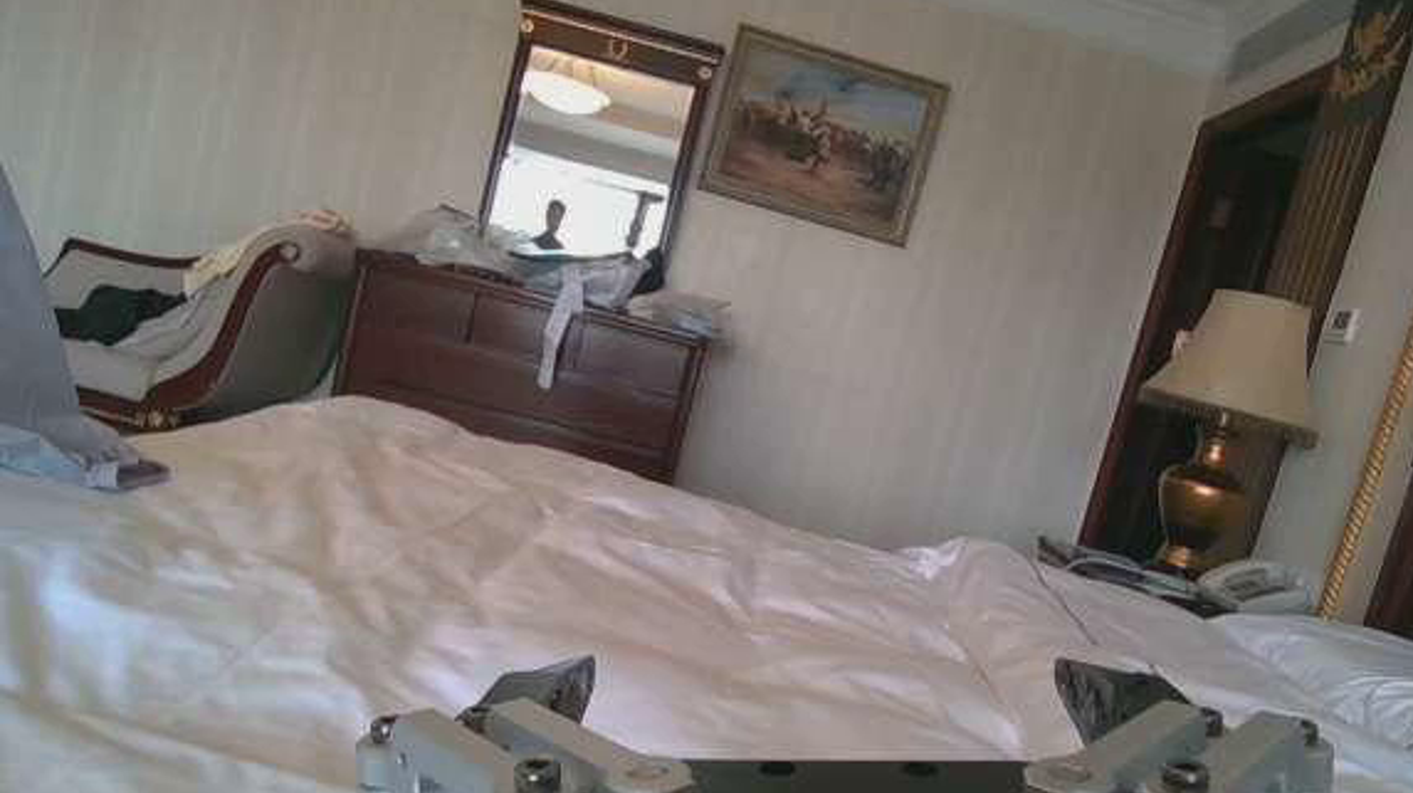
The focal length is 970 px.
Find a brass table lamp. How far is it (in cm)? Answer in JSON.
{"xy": [1238, 374], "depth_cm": 230.9}
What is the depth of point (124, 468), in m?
0.961
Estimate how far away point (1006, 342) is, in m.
3.746
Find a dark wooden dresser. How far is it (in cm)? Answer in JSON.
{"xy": [448, 342], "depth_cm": 317.9}
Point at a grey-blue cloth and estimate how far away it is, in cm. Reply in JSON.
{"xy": [62, 453], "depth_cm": 92.0}
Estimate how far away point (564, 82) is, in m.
3.519
